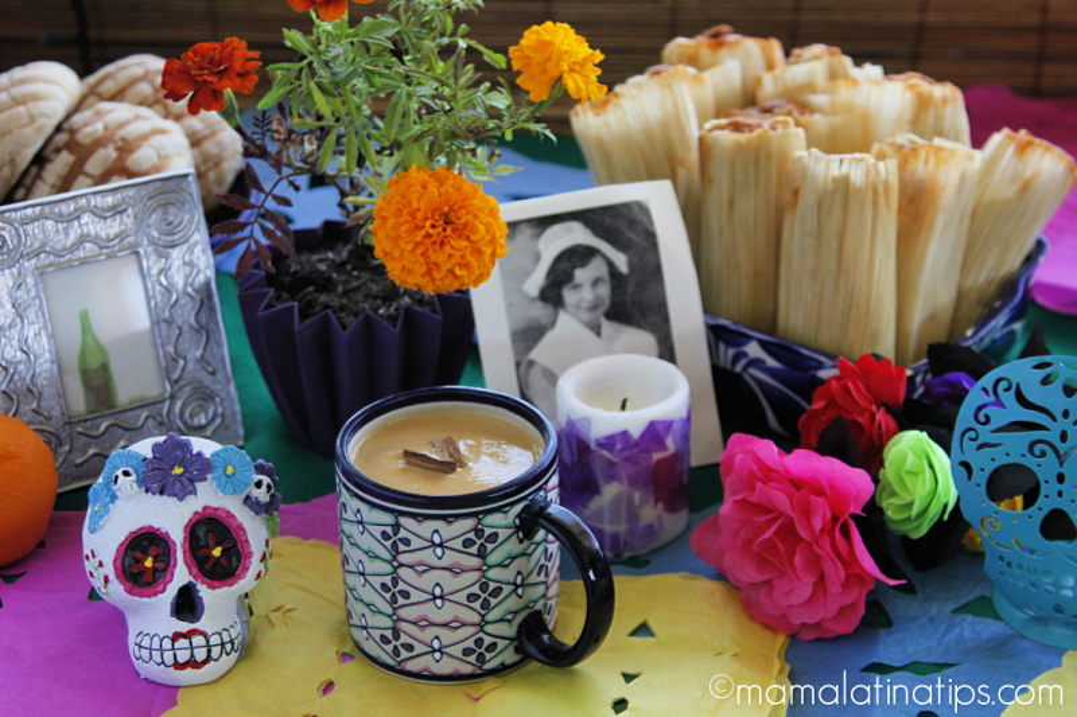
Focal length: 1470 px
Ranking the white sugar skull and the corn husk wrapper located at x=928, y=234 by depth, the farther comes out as the corn husk wrapper.
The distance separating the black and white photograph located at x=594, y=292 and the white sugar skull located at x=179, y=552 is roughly 27 cm.
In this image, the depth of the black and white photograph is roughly 78 cm.
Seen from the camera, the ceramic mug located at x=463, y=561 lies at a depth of 61 cm.
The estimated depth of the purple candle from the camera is 70 cm.
